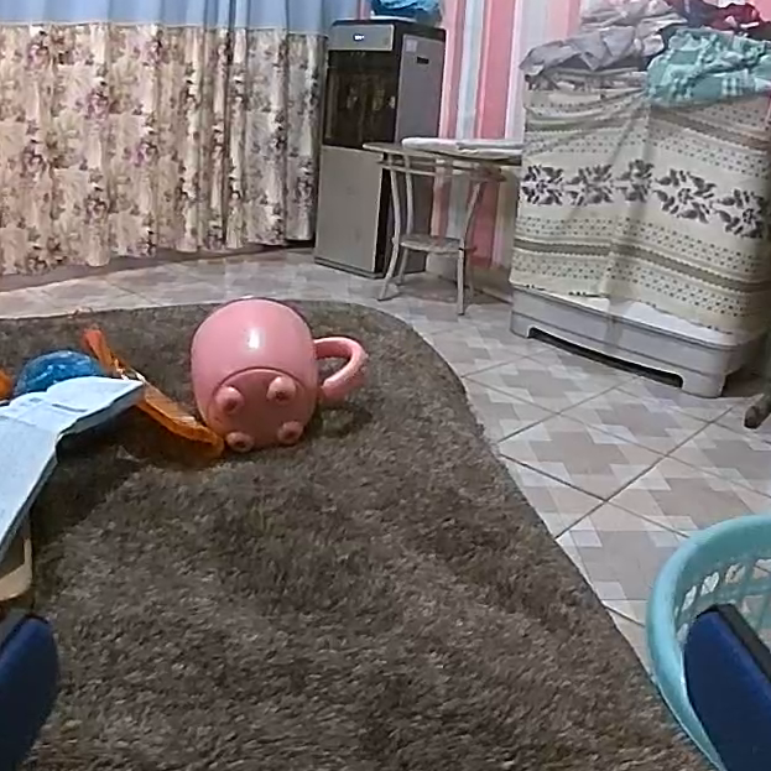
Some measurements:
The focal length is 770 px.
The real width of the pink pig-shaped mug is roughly 8.4 centimeters.
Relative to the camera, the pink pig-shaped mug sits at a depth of 41.9 centimeters.
